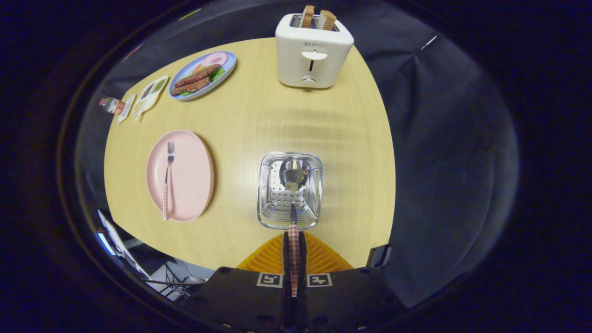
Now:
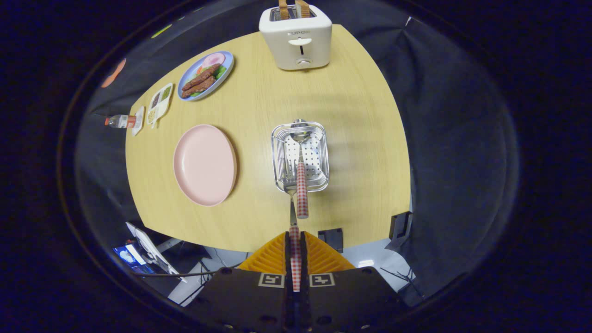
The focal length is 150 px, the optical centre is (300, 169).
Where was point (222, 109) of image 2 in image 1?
[208, 116]
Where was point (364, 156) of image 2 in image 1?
[351, 188]
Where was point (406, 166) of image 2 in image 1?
[391, 199]
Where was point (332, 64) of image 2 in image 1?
[336, 87]
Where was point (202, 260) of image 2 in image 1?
[167, 263]
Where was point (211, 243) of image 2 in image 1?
[178, 255]
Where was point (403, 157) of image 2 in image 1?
[390, 191]
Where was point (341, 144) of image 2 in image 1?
[330, 172]
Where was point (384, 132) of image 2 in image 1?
[375, 164]
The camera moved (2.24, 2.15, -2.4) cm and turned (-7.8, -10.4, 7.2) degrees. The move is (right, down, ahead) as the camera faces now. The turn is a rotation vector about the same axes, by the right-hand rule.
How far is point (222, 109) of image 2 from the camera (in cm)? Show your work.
Same point in image 1: (208, 116)
Lens distortion: too large to triangulate
Depth by eye ~ 30.6 cm
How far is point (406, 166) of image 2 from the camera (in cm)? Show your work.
Same point in image 1: (391, 199)
Lens distortion: too large to triangulate
Depth by eye ~ 28.1 cm
